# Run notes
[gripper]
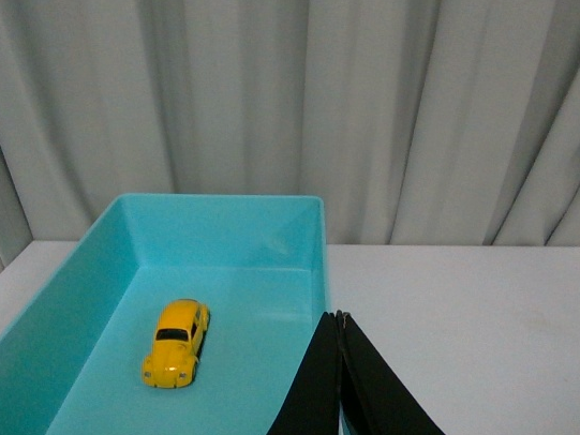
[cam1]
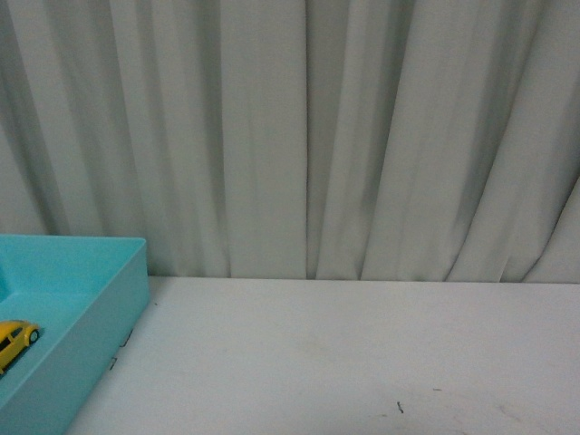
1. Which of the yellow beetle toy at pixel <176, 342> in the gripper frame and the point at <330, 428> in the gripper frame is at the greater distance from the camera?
the yellow beetle toy at pixel <176, 342> in the gripper frame
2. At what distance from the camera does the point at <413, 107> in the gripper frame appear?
approx. 0.500 m
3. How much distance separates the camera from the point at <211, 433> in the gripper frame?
approx. 0.348 m
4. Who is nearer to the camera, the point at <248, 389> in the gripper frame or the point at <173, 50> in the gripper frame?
the point at <248, 389> in the gripper frame
